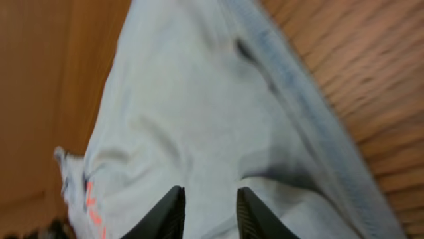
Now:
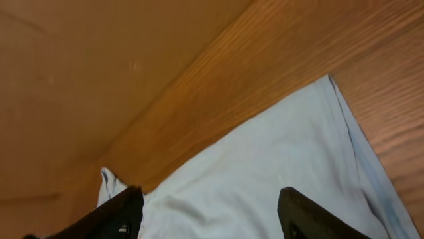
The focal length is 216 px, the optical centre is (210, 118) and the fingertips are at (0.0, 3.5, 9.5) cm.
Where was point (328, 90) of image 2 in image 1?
out of view
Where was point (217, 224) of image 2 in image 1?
[138, 156]
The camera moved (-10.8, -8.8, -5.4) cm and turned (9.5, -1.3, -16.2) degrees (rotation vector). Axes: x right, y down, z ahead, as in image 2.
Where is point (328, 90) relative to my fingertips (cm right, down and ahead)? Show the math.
In image 1: out of view, so can't triangulate
Depth ≈ 23.3 cm
Right of the camera ≈ 13.0 cm
Down from the camera ≈ -3.0 cm
Offset = (right, down, depth) − fingertips = (13.0, -3.0, 23.3) − (0.0, 3.5, 9.5) = (13.0, -6.5, 13.8) cm
Would closing now pinch that exact spot? no
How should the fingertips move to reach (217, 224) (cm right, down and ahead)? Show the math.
In image 1: (138, 156)
Lens distortion: small
Without the rotation = (138, 156) rotated by (-9.5, 1.3, 16.2) degrees = (128, 171)
Shift in x = 128 − 217 = -89 px
Pixels from centre = 128 − 210 = -82 px
Depth = (focal length × move right − pixels from centre × move ahead) / shift = (216 × (-10.8) − (-82) × (-5.4)) / (-89) = (-2332.8 − 442.8) / (-89) = -2775.6 / (-89) = 31.2 cm
Right of the camera ≈ 1.1 cm
Down from the camera ≈ 15.4 cm
Offset = (right, down, depth) − fingertips = (1.1, 15.4, 31.2) − (0.0, 3.5, 9.5) = (1.1, 11.9, 21.7) cm
Would closing now pinch that exact spot? no
